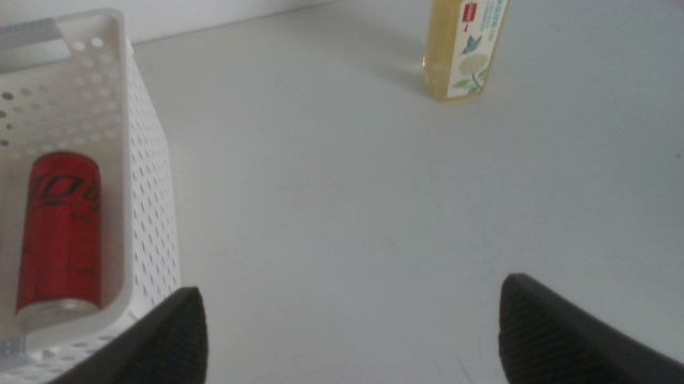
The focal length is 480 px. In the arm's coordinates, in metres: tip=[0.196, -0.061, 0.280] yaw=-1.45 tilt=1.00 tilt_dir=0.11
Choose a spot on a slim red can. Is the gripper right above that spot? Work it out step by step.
Slim red can: pixel (59, 232)
Going straight down, the gripper lands: below the image
Gap right in the image ≈ -0.210 m
Gap up in the image ≈ 0.146 m
Image right, in the arm's axes = (cos(yaw), sin(yaw)) = (cos(-1.45), sin(-1.45)) = (0.121, -0.993)
Image up, in the arm's axes = (-sin(yaw), cos(yaw)) = (0.993, 0.121)
Move = gap right × image right + gap up × image up = -0.210 × (0.121, -0.993) + 0.146 × (0.993, 0.121) = (0.120, 0.226) m
Target = tip + move = (0.196, -0.061) + (0.120, 0.226) = (0.316, 0.165) m
Length of the move = √(0.120² + 0.226²) = 0.256 m
Lined up (within 0.02 m)? 0.256 ≥ 0.02, so no
